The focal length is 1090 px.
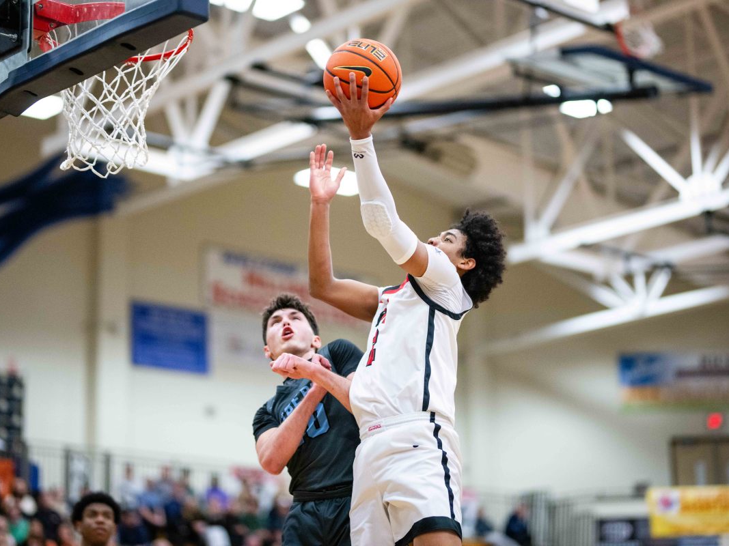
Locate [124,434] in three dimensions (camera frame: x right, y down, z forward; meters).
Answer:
(-4.26, 2.87, 19.31)

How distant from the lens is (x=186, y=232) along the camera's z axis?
69.4 ft

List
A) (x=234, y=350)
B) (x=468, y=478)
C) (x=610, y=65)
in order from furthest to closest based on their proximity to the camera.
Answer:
(x=468, y=478) → (x=234, y=350) → (x=610, y=65)

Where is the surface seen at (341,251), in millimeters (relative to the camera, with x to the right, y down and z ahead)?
(-496, -460, 23264)

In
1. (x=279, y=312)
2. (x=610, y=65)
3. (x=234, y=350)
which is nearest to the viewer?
(x=279, y=312)

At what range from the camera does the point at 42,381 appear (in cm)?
1856

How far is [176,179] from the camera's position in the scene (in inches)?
657

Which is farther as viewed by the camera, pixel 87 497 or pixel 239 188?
pixel 239 188

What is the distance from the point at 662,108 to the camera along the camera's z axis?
21.1m

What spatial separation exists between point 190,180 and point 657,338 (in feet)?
47.4

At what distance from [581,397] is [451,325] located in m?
23.1

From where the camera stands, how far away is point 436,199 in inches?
1029

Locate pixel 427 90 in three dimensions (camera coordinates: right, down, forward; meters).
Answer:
(0.89, -2.60, 15.49)

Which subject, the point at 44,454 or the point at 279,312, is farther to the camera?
the point at 44,454

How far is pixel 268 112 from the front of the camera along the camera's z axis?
49.8ft

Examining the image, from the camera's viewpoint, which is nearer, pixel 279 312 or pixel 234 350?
pixel 279 312

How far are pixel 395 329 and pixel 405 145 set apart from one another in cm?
1211

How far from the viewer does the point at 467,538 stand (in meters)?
21.2

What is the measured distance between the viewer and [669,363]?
26.7 meters

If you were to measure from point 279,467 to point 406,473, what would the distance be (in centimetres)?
85

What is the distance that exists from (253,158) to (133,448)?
624 cm

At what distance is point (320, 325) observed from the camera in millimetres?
22575

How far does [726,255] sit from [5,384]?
15670 mm
